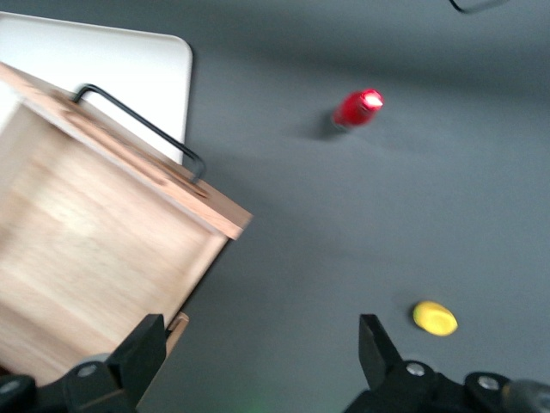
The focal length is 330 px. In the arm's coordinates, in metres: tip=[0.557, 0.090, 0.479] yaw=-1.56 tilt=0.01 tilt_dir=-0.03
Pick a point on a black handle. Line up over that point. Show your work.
Black handle: pixel (199, 169)
Spot straight below the gripper: (275, 204)
Gap right in the picture ≈ -0.081 m
Gap up in the picture ≈ 0.071 m
Picture right, in the arm's axes = (cos(yaw), sin(yaw)) = (cos(-1.56), sin(-1.56)) = (0.011, -1.000)
Picture up, in the arm's axes = (-sin(yaw), cos(yaw)) = (1.000, 0.011)
Move = gap right × picture right + gap up × picture up = -0.081 × (0.011, -1.000) + 0.071 × (1.000, 0.011) = (0.070, 0.082) m
Target = tip + move = (0.557, 0.090) + (0.070, 0.082) = (0.627, 0.172) m
Distance to move = √(0.070² + 0.082²) = 0.108 m
Already lined up (within 0.02 m)? 0.108 ≥ 0.02, so no
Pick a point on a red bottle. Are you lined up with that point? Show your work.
Red bottle: pixel (357, 109)
Spot straight below the gripper: (275, 204)
Gap right in the picture ≈ 0.128 m
Gap up in the picture ≈ 0.154 m
Picture right, in the arm's axes = (cos(yaw), sin(yaw)) = (cos(-1.56), sin(-1.56)) = (0.011, -1.000)
Picture up, in the arm's axes = (-sin(yaw), cos(yaw)) = (1.000, 0.011)
Move = gap right × picture right + gap up × picture up = 0.128 × (0.011, -1.000) + 0.154 × (1.000, 0.011) = (0.155, -0.126) m
Target = tip + move = (0.557, 0.090) + (0.155, -0.126) = (0.712, -0.036) m
Distance to move = √(0.155² + (-0.126)²) = 0.200 m
Lined up (within 0.02 m)? 0.200 ≥ 0.02, so no
